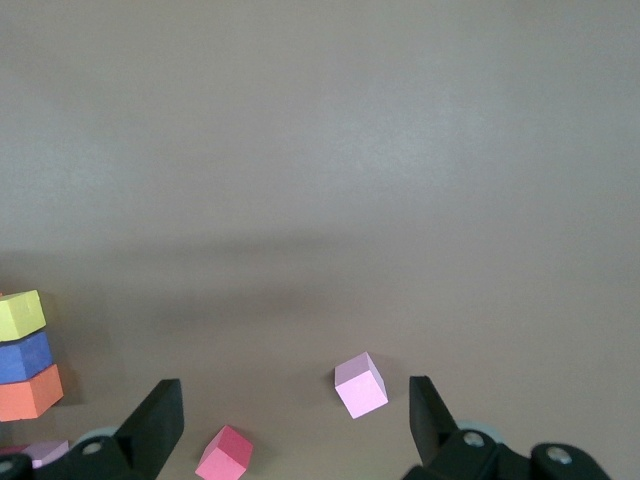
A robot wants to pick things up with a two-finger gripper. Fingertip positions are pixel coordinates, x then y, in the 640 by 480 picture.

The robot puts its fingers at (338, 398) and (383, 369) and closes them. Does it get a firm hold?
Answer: Yes

